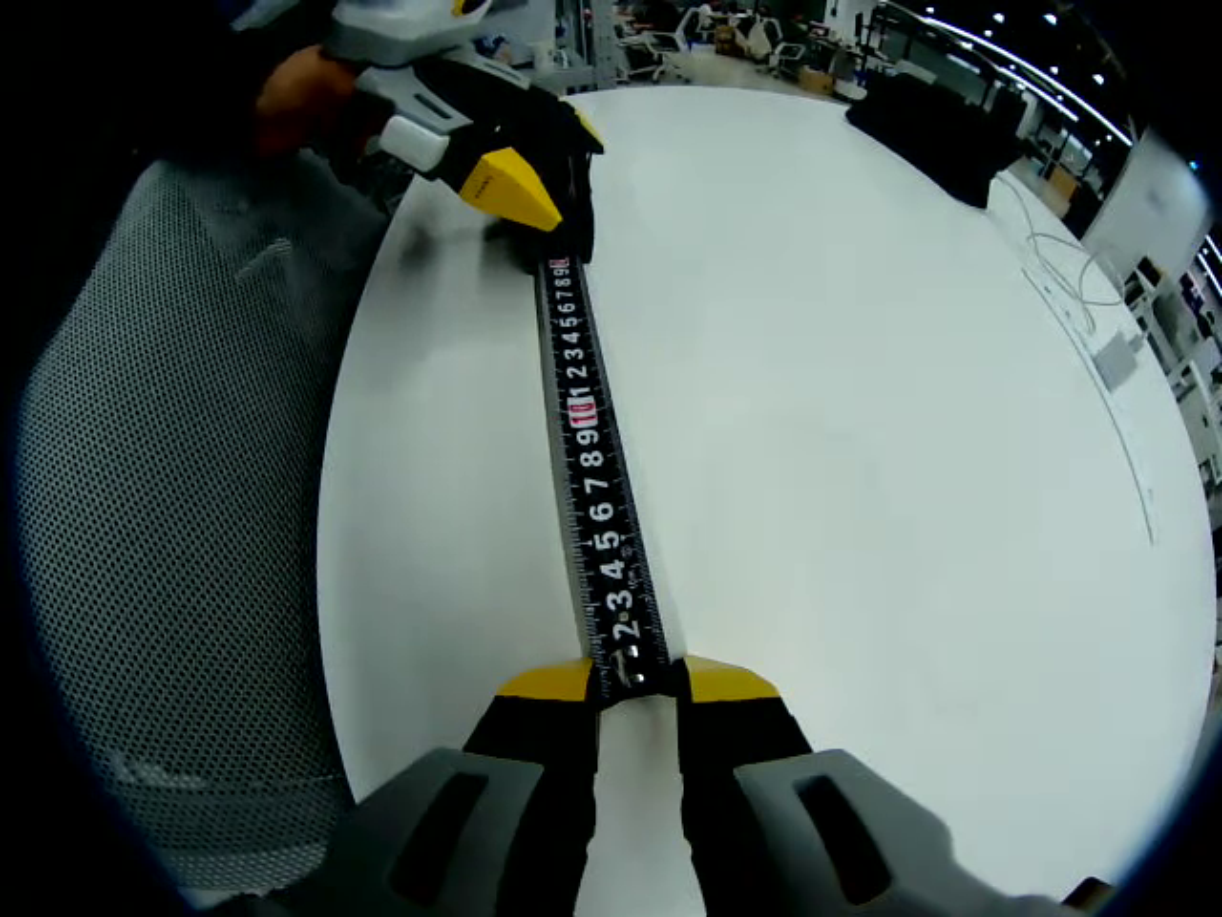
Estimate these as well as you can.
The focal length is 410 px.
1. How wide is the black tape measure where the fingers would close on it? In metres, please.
roughly 0.026 m
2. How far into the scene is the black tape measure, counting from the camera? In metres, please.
roughly 0.130 m
